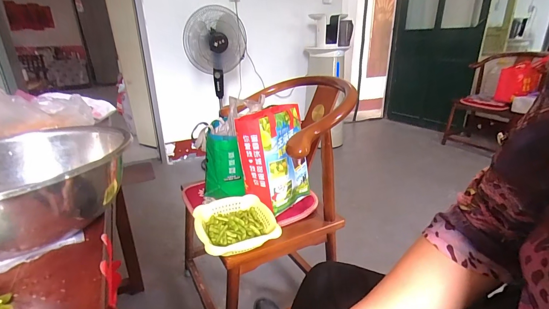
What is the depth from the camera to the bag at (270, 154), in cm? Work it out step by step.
Edges: (263, 108), (280, 214)
Actual size parallel to the image plane ≈ 35.3 cm
Size in the image = √((280 - 263)² + (214 - 108)²) = 107 px
Focal length ≈ 290 px
Depth = focal length · actual size / size in the image = 290 · 35.3 / 107 = 95.7 cm
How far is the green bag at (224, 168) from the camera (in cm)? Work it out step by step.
Edges: (226, 134), (224, 197)
Actual size parallel to the image plane ≈ 22.1 cm
Size in the image = √((226 - 224)² + (197 - 134)²) = 63 px
Depth = focal length · actual size / size in the image = 290 · 22.1 / 63 = 101.7 cm
